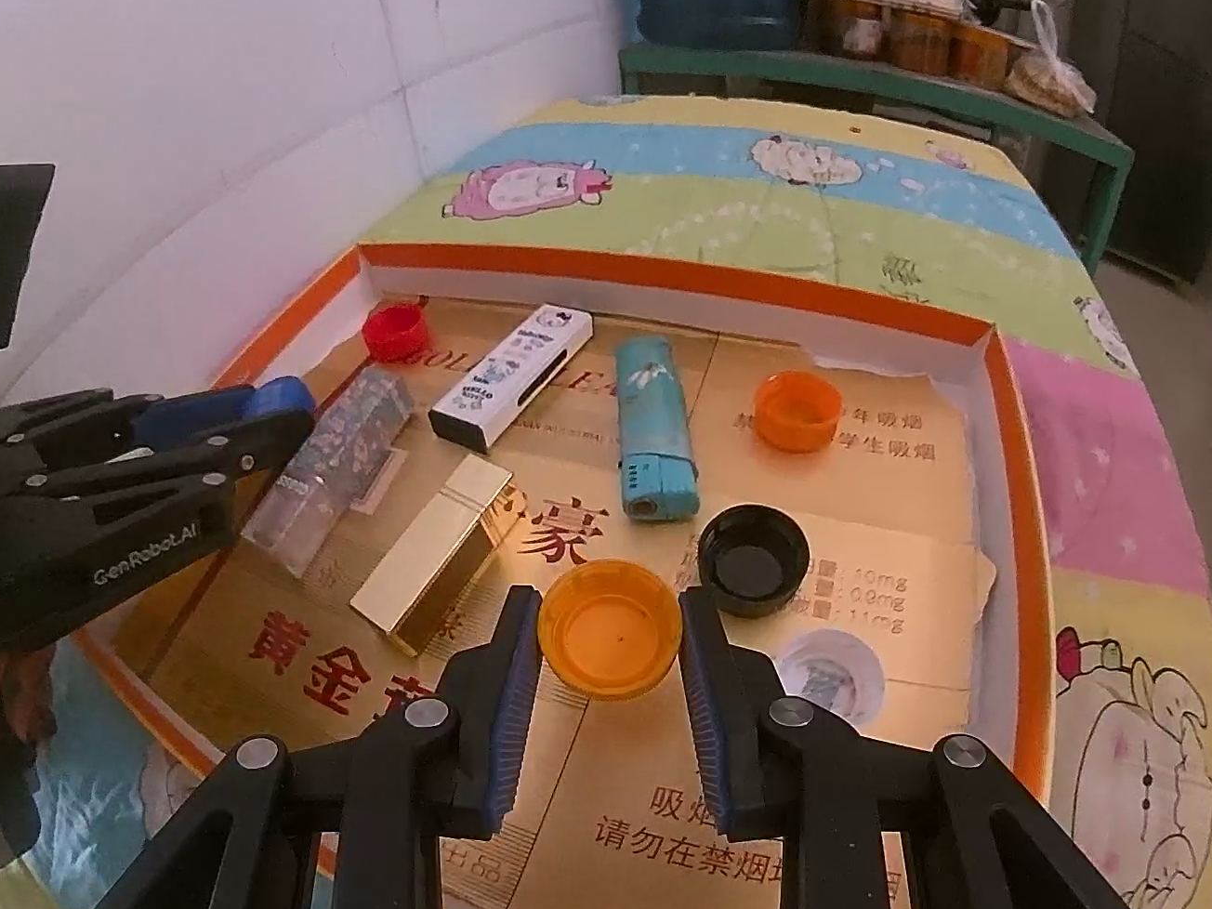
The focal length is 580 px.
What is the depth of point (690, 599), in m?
0.110
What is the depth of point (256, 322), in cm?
30.2
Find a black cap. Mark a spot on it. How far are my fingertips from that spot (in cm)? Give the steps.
Where the fingertips would meet: pixel (618, 612), depth ≈ 12.9 cm
Black cap: pixel (753, 546), depth ≈ 15.5 cm
Forward = object depth - fingertip depth = 15.5 - 12.9 = 2.6 cm
Right of the fingertips ≈ 3.8 cm
Down from the fingertips ≈ -1.1 cm
Distance = √(forward² + right² + down²) = √(2.6² + 3.8² + (-1.1)²) = 4.7 cm
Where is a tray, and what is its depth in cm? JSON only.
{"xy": [1002, 414], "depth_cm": 16.5}
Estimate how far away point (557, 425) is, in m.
0.204
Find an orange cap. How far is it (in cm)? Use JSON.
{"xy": [609, 627], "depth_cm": 11.8}
